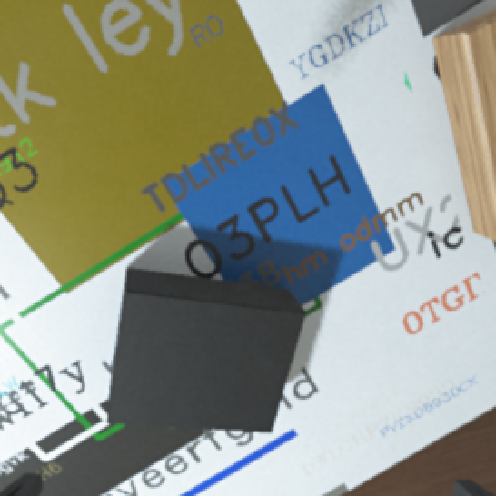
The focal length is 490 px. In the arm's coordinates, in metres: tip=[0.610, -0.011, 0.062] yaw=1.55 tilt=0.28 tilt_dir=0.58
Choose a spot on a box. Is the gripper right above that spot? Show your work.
Box: pixel (202, 353)
Spot straight below the gripper: (198, 315)
Error right in the image ~ 0.001 m
Error up in the image ~ -0.018 m
Image right, in the arm's axes = (cos(yaw), sin(yaw)) = (cos(1.55), sin(1.55)) = (0.021, 1.000)
Image up, in the arm's axes = (-sin(yaw), cos(yaw)) = (-1.000, 0.021)
Move = error right * image right + error up * image up = 0.001 * (0.021, 1.000) + (-0.018) * (-1.000, 0.021) = (0.018, 0.001) m
Goal = tip + move = (0.610, -0.011) + (0.018, 0.001) = (0.628, -0.010) m
Distance to move = sqrt(0.018**2 + 0.001**2) = 0.018 m
Lined up (within 0.02 m)? 0.018 < 0.02, so yes
